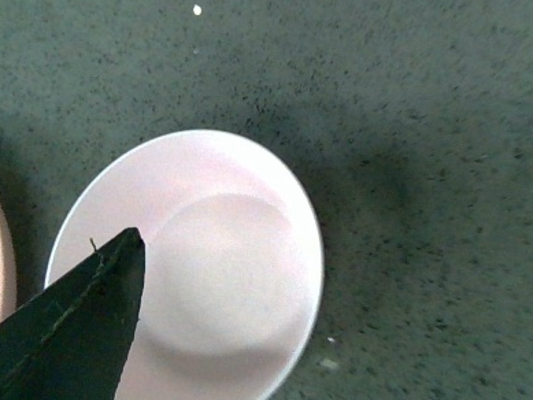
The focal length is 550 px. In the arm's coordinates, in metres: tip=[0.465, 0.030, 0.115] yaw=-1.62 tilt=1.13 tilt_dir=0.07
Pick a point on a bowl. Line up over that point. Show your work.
Bowl: pixel (222, 214)
Where the gripper would land: (430, 375)
Offset right in the picture ≈ -0.092 m
Offset up in the picture ≈ 0.073 m
Picture right, in the arm's axes = (cos(yaw), sin(yaw)) = (cos(-1.62), sin(-1.62)) = (-0.049, -0.999)
Picture up, in the arm's axes = (-sin(yaw), cos(yaw)) = (0.999, -0.049)
Move = offset right × picture right + offset up × picture up = -0.092 × (-0.049, -0.999) + 0.073 × (0.999, -0.049) = (0.077, 0.088) m
New position = tip + move = (0.465, 0.030) + (0.077, 0.088) = (0.542, 0.118) m
Length of the move = √(0.077² + 0.088²) = 0.117 m
Lined up before the move (within 0.02 m)? 0.117 ≥ 0.02, so no
